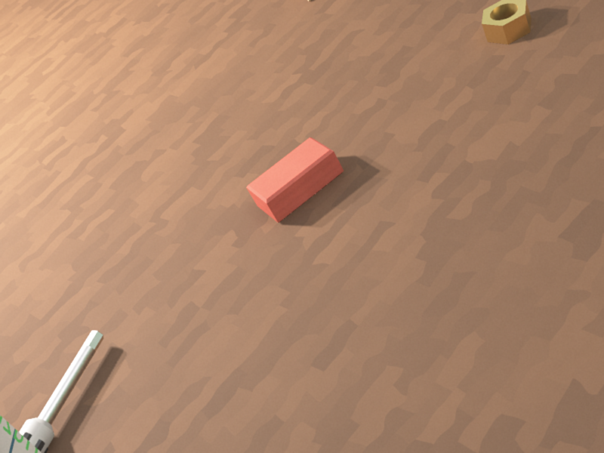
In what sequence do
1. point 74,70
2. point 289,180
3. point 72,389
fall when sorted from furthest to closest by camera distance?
point 74,70
point 289,180
point 72,389

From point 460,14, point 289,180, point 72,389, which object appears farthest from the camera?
point 460,14

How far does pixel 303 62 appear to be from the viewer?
0.601 meters

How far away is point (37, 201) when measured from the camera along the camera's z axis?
2.021ft

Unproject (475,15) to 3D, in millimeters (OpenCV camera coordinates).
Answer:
(110, -133, 555)

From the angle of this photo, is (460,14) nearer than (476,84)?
No

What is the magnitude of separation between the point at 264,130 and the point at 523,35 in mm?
168

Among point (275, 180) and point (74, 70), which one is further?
point (74, 70)

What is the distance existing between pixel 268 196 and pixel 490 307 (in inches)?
5.77

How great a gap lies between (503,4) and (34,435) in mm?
357

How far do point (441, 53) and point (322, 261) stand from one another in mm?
171

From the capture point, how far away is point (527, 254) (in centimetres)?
39.7

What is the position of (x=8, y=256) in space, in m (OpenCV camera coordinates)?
(-0.193, 0.020, 0.579)

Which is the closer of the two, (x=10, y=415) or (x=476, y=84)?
(x=10, y=415)

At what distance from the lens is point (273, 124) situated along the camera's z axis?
0.561 m

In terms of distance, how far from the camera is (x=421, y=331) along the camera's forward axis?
39.1cm

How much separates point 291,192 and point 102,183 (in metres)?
0.174

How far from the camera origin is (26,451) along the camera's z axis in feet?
1.173

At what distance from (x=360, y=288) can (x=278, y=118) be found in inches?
6.89

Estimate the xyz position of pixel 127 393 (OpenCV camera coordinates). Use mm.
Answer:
(-87, 84, 440)

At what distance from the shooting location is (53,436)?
1.421 ft

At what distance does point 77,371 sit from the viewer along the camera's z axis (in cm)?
45.2

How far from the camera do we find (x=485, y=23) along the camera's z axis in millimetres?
518
